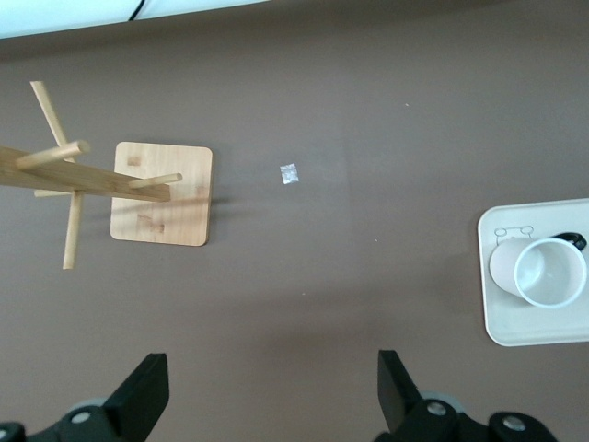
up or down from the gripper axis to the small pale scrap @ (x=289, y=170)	up
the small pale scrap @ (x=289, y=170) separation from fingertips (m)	0.437
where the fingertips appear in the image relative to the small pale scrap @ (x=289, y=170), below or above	below
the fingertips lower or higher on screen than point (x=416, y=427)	higher
